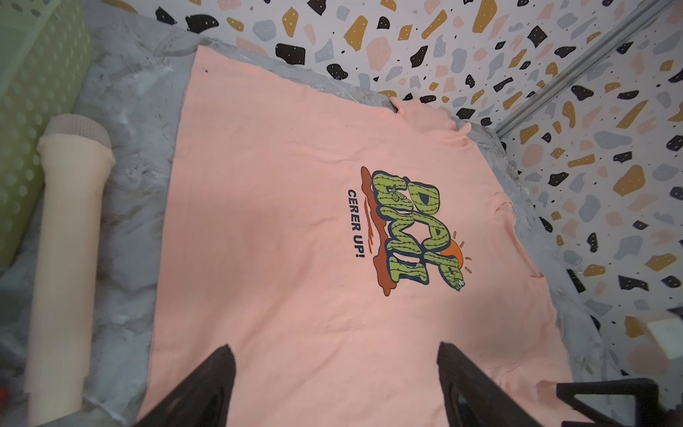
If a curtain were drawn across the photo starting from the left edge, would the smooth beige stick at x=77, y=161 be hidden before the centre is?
Yes.

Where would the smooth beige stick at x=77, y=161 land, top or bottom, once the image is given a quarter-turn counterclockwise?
Bottom.

